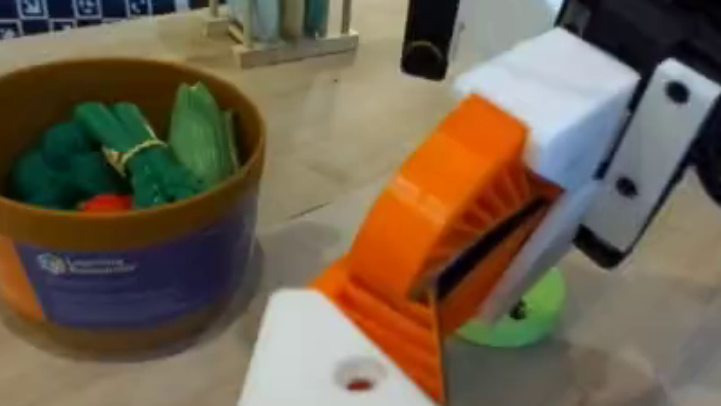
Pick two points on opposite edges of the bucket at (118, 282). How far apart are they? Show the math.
Physical span ~ 15.4 cm
Edge pixels: (101, 60), (101, 350)
Apparent span = 350 - 60 = 290 px
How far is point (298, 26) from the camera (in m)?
0.584
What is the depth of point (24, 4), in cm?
135.8
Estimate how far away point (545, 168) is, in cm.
16.6
